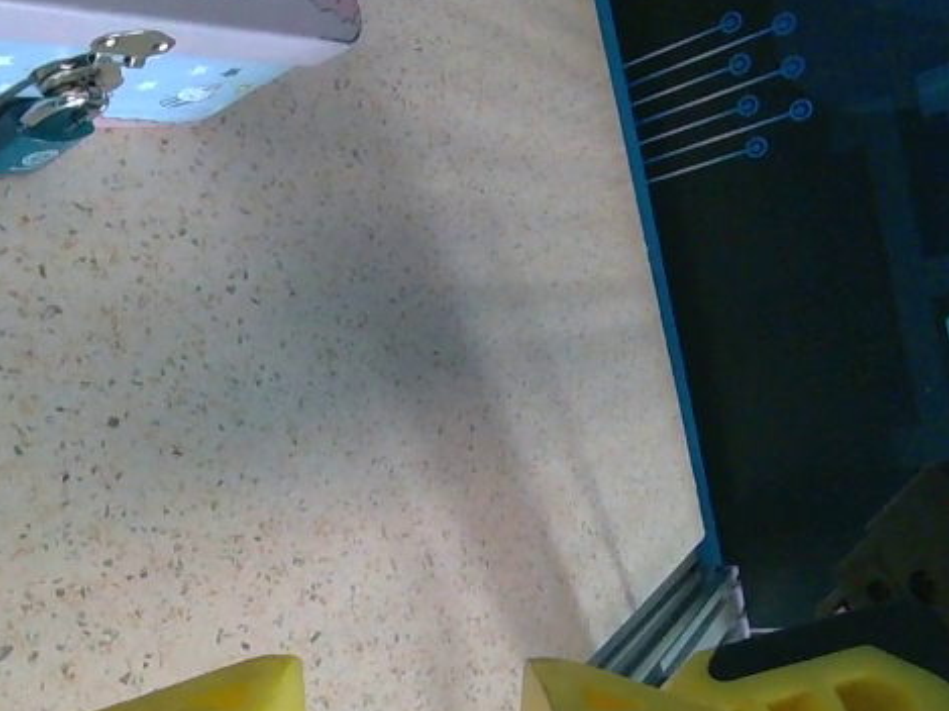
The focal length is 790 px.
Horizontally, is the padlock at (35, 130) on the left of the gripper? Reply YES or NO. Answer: YES
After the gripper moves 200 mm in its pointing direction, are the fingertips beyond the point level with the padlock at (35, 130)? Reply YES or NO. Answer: YES
